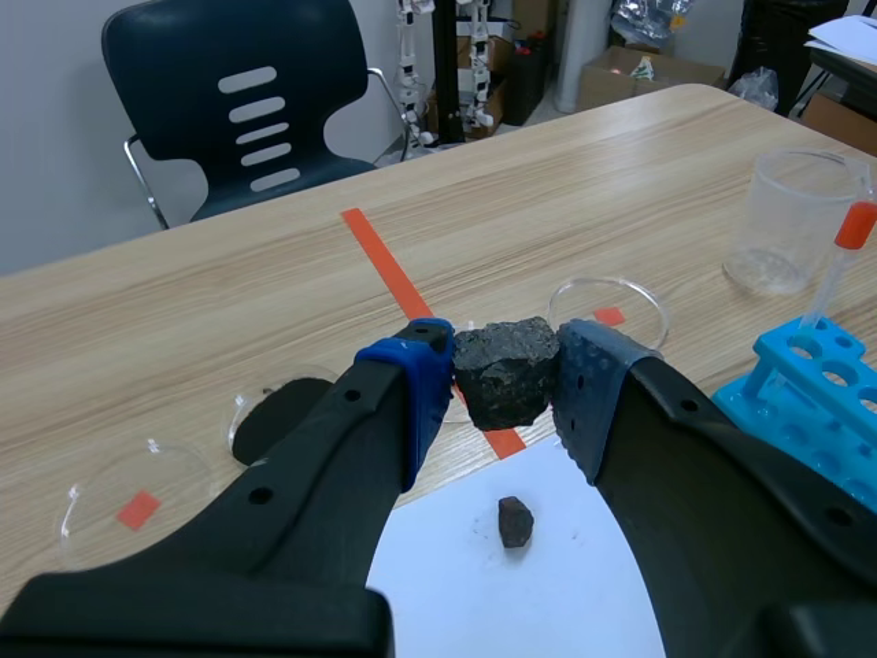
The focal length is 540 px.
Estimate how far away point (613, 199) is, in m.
0.548
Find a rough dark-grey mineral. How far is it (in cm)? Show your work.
Position in the image: (503, 359)
Edges: (501, 322), (516, 425)
Span in pixels = √((516 - 501)² + (425 - 322)²) = 104 px
Physical span ≈ 2.7 cm
Depth = focal length × physical span / span in pixels = 540 × 2.7 / 104 = 14.0 cm
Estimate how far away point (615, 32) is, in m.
2.315
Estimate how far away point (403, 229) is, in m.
0.526
